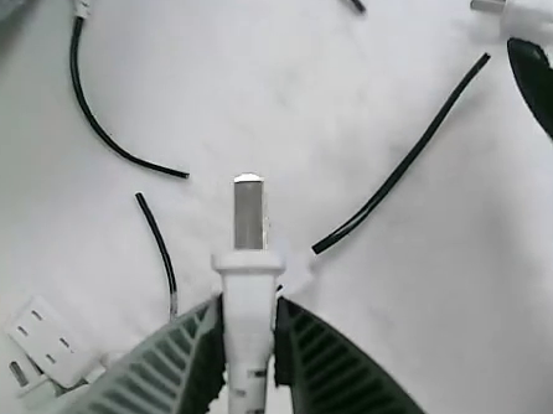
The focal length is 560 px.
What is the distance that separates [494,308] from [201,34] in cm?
20.7

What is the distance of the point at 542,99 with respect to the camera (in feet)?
0.654

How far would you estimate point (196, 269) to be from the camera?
0.307 metres

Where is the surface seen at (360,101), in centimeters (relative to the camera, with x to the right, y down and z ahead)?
(4.3, -5.5, 29.2)

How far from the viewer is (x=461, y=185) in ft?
0.949

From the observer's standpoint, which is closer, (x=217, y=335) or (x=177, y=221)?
(x=217, y=335)

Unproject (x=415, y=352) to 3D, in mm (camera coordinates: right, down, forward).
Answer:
(72, 75, 292)

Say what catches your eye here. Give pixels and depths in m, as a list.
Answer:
- table (468, 289): 0.290 m
- white two-prong plug (248, 272): 0.123 m

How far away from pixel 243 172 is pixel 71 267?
0.375 feet

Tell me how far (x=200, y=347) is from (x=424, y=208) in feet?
0.667

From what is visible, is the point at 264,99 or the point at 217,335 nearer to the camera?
the point at 217,335

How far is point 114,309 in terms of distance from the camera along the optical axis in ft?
1.030

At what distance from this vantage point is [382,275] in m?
0.294

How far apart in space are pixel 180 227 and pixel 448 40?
0.559 feet

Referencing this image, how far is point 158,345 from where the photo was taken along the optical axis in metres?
0.111

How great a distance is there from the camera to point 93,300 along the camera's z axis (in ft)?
1.037

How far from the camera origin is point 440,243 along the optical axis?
29.1 cm
